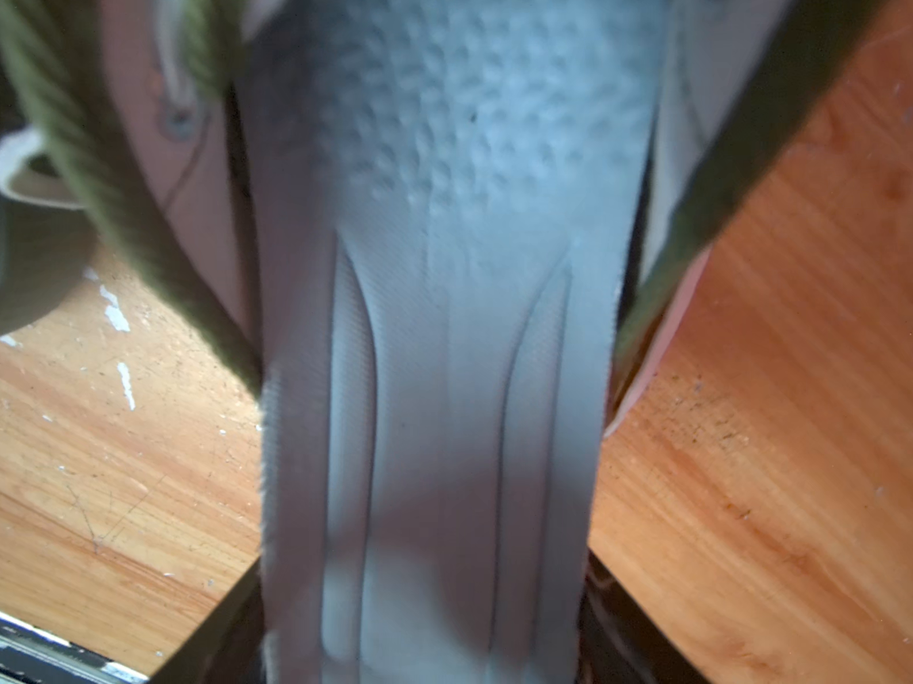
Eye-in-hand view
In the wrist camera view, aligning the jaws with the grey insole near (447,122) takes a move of 0.00 m right and 0.09 m up.
